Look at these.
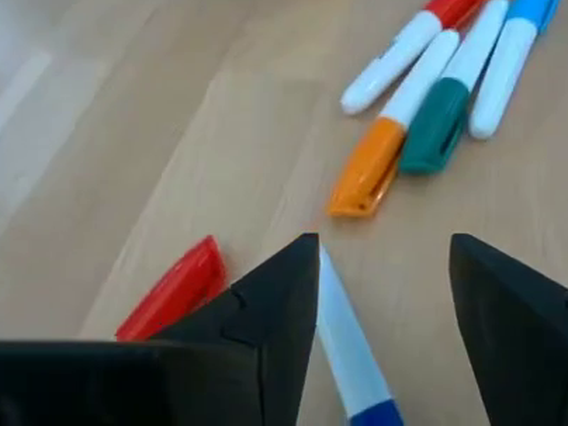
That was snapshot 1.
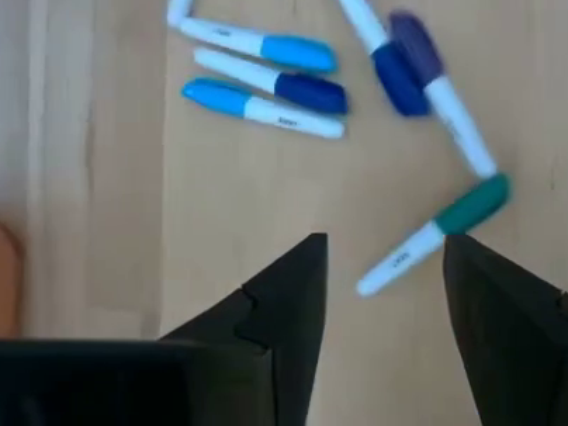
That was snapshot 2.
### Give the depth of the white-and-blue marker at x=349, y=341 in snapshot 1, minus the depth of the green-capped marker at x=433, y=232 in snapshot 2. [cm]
-8.9

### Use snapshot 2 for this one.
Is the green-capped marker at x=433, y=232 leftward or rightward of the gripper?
right

